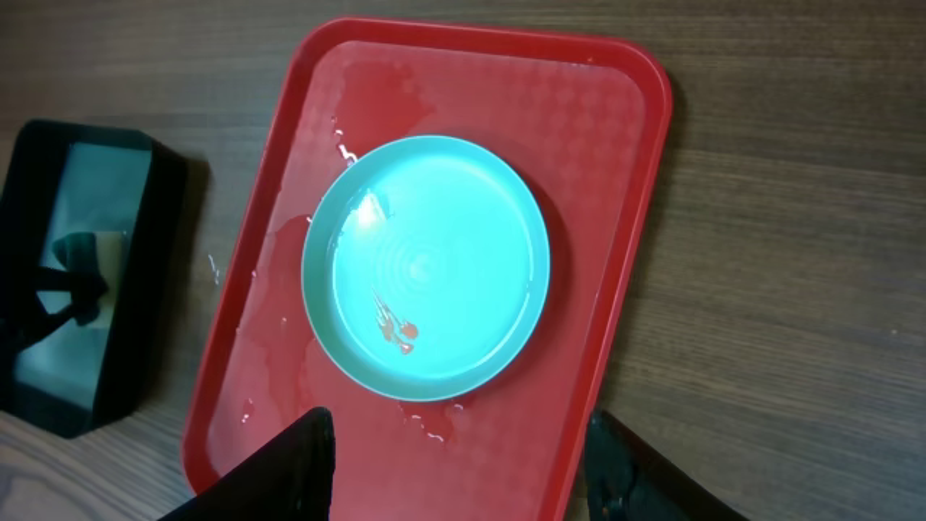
<question>Should the gripper move to the right or to the left in order to pull away from the red tray near (557, 99)?</question>
<answer>left</answer>
<question>Is it true that the plate near (426, 253) is within 4 centimetres of the gripper's pointing axis? (yes/no)</question>
<answer>no</answer>
<question>Which way, up or down in the image, would the red tray near (557, 99) have to slide to end up at the plate near (426, 253)?</question>
<answer>down</answer>
